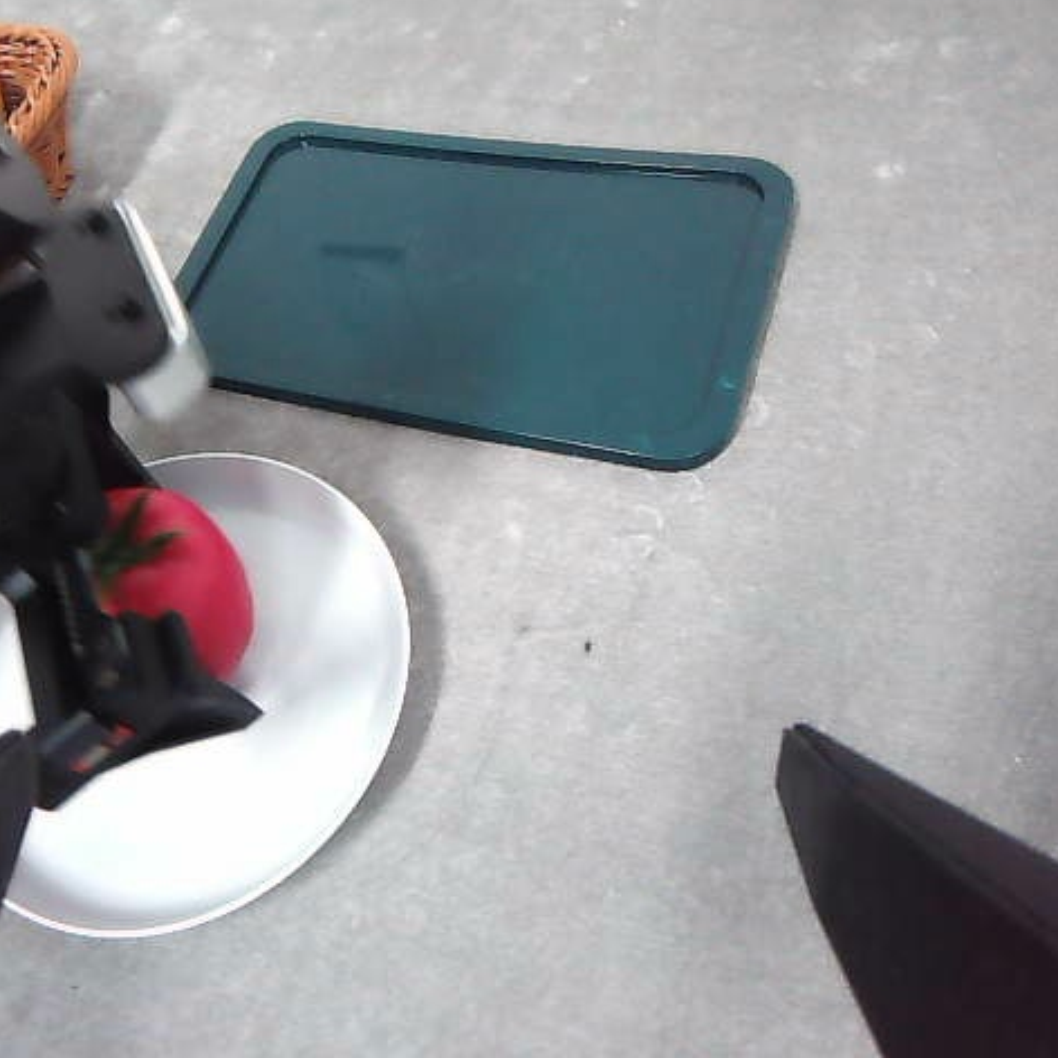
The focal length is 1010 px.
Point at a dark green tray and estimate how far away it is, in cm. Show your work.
Position in the image: (525, 294)
Opposite edges: (206, 230), (763, 323)
Size in the image = √((763 - 206)² + (323 - 230)²) = 565 px
Real size ≈ 26.9 cm
Distance from the camera = focal length × real size / size in the image = 1010 × 26.9 / 565 = 48.1 cm
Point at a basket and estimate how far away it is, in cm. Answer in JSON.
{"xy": [32, 61], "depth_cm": 51.4}
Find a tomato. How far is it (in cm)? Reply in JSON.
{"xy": [166, 559], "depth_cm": 32.2}
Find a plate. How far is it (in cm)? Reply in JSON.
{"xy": [196, 828], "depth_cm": 35.4}
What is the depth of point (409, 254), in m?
0.473
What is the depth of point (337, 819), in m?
0.332
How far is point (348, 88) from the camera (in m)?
0.546
